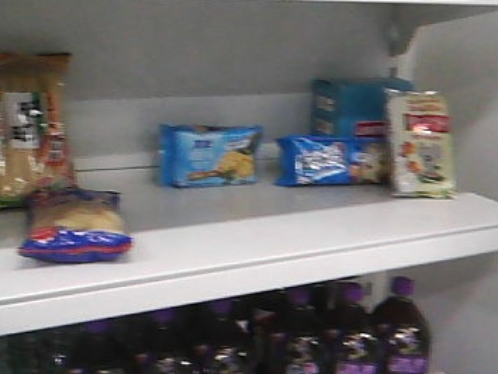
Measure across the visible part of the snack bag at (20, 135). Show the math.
Actual size ~ 18.3 cm
Endpoints: (17, 54), (24, 200)
Size in pixels = sqrt((24 - 17)**2 + (200 - 54)**2) = 146 px
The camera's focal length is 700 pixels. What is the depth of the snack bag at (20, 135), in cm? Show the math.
Distance from the camera = focal length * actual size / size in pixels = 700 * 18.3 / 146 = 87.7 cm
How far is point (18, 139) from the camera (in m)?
0.874
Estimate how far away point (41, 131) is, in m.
0.883
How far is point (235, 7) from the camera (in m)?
1.012
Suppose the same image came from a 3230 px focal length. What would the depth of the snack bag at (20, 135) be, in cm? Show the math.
Distance from the camera = focal length * actual size / size in pixels = 3230 * 18.3 / 146 = 404.9 cm
